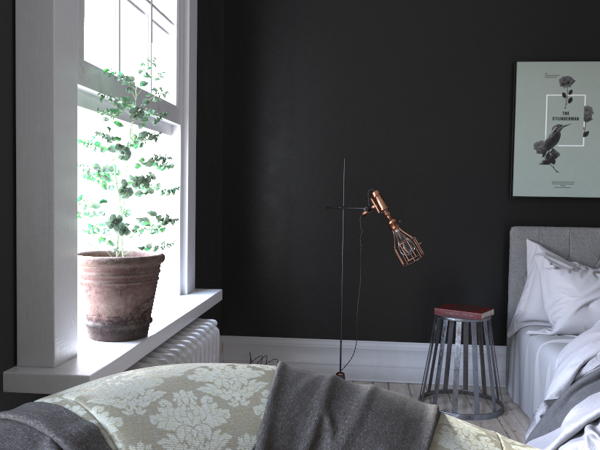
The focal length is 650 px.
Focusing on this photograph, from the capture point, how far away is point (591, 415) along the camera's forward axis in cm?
287

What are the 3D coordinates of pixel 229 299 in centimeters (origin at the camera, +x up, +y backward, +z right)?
(-62, -541, -59)

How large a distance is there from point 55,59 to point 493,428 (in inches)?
138

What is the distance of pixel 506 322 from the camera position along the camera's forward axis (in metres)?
5.20

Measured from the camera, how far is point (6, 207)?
6.93 ft

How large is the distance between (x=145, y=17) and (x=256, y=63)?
2194 millimetres

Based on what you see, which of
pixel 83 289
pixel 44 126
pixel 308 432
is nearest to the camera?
pixel 308 432

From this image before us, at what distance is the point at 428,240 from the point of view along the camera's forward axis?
5233 millimetres

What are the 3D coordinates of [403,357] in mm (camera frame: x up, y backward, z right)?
(-1082, -5269, 844)

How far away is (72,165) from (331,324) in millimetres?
3395

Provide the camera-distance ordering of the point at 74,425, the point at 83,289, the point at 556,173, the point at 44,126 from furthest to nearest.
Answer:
1. the point at 556,173
2. the point at 83,289
3. the point at 44,126
4. the point at 74,425

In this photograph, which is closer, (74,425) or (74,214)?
(74,425)

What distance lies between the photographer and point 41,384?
210 centimetres

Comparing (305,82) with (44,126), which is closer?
(44,126)

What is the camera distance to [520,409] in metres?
4.64

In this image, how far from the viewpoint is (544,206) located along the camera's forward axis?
5132mm

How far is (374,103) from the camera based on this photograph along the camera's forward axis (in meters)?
5.23

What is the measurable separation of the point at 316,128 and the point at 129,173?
6.20 ft

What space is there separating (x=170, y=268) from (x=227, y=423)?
2.63 m

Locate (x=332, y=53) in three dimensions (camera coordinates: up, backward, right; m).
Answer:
(1.39, -5.24, 0.26)

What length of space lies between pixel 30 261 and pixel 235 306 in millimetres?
3311

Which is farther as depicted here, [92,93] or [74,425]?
[92,93]

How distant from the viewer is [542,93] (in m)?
5.05
